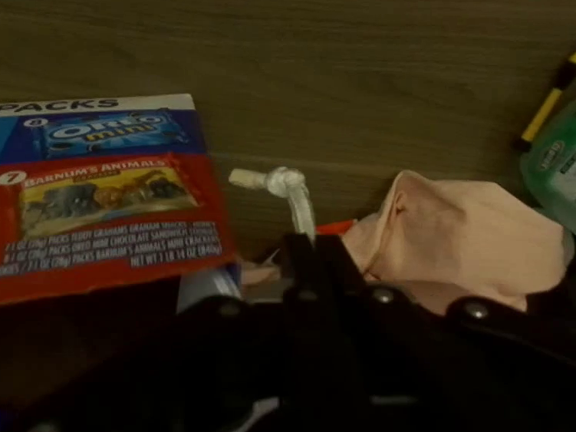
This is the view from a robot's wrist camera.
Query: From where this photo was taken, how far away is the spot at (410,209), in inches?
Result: Close to 18.3 in.
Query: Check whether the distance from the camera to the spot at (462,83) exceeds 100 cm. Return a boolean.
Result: false
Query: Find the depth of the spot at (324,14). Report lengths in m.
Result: Depth: 0.401 m.
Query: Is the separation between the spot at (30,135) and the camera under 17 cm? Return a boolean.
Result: false
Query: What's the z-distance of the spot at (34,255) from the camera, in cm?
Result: I'd say 22.3 cm.
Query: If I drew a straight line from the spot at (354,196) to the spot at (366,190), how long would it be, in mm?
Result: Best guess: 11 mm.
